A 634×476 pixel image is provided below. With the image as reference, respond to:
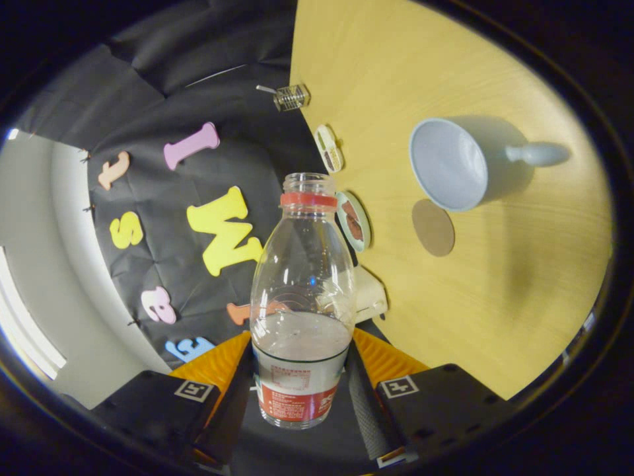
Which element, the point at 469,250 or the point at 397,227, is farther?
the point at 397,227

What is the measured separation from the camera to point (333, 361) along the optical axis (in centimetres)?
9.9

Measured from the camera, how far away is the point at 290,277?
0.325 feet

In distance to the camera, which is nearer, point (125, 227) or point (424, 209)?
point (424, 209)

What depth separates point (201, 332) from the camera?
0.90 m

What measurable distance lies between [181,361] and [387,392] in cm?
145.8

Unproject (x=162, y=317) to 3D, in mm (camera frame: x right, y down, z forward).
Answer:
(-834, 492, 886)

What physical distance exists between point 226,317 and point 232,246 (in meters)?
0.40

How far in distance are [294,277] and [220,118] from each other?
38.59 inches

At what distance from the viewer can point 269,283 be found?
10.1 cm

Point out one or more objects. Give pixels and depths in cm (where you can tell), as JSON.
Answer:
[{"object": "round coaster", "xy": [433, 227], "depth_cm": 29.5}, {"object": "bottle", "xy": [302, 291], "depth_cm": 9.8}, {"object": "desk", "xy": [502, 297]}, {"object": "cup", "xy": [452, 164]}]

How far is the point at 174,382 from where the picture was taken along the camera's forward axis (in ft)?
0.18

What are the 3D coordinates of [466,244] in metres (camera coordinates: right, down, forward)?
(0.195, 0.007, 0.233)

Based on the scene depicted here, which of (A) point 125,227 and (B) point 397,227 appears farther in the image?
(A) point 125,227

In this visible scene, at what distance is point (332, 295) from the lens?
0.10 meters

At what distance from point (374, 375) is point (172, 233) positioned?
1.01 m

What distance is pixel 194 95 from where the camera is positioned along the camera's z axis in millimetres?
702

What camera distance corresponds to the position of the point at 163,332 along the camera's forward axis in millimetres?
899
